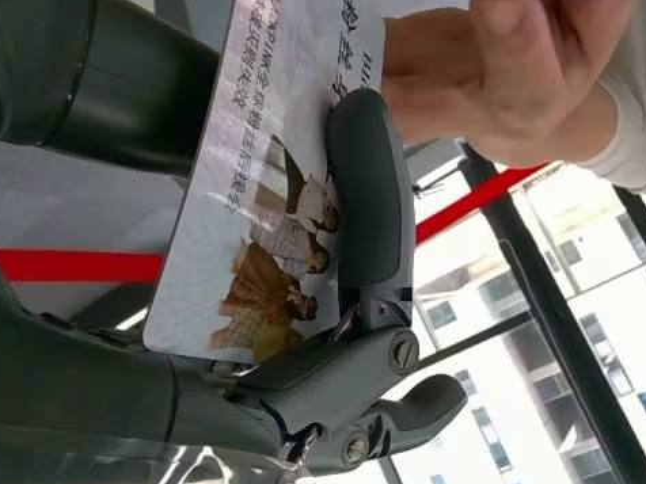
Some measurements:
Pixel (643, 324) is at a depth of 3.11 meters.
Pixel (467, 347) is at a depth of 3.71 meters.
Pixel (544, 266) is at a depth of 3.39 meters.
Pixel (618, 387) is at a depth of 3.14 meters.
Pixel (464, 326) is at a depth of 3.73 meters.
